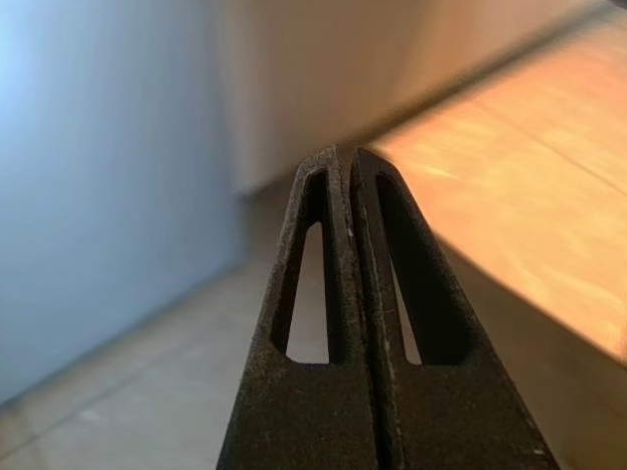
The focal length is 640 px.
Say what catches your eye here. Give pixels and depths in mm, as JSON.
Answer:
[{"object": "floor tiles", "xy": [131, 446], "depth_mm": 1004}]

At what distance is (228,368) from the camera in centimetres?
108.8

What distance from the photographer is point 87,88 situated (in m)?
0.782

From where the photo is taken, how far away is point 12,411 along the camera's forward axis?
3.413 ft

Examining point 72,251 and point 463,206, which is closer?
point 72,251

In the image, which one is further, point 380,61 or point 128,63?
point 380,61

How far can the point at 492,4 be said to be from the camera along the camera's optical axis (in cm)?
145.3

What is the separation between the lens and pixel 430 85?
148.6cm

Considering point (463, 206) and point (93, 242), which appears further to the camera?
point (463, 206)

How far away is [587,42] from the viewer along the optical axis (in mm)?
1623

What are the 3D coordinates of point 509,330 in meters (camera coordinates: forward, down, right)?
(1.122, 0.162, 0.334)

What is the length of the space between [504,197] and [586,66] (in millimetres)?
510

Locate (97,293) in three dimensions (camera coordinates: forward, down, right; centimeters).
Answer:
(101.7, 9.2, -34.4)

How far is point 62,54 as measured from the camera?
28.70 inches

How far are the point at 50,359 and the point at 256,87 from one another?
1.855 feet

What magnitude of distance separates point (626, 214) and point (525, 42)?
58.7cm

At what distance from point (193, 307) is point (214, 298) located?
0.133 ft

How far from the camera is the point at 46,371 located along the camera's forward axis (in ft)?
3.429
